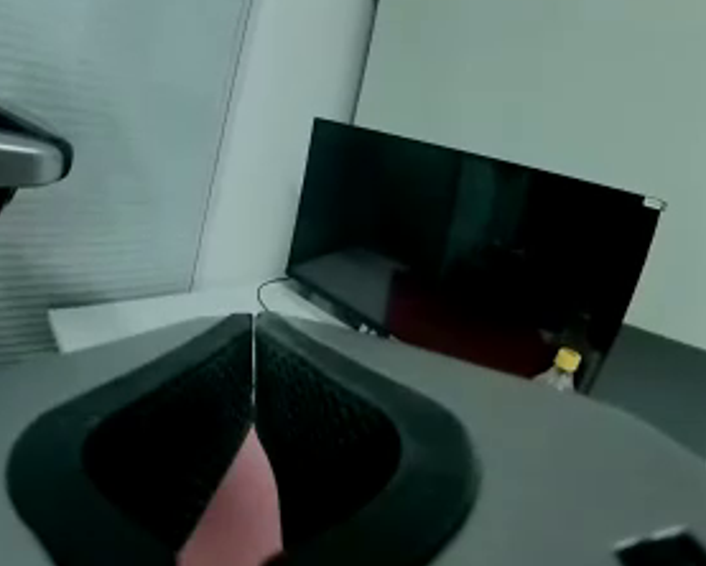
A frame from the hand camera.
### Pixel (406, 182) closer than pixel (388, 85)?
yes

### Depth estimate for pixel (184, 126), please. [millimetres] Roughly is fine.
703 mm

### For this image, determine the depth of pixel (551, 332). [millimetres] Roughly is fine.
605 mm

### depth from camera for pixel (544, 353)
[millimetres] Roughly is fine.
618 mm

### Please tell me the depth of pixel (587, 65) as seen from the camera. [millimetres] Roughly is fine.
742 mm

### what depth is pixel (398, 65) at
[millimetres] Roughly is fine.
973 mm

### how far apart pixel (544, 353) and pixel (551, 332)
[millimetres] Roughly is fine.
35 mm

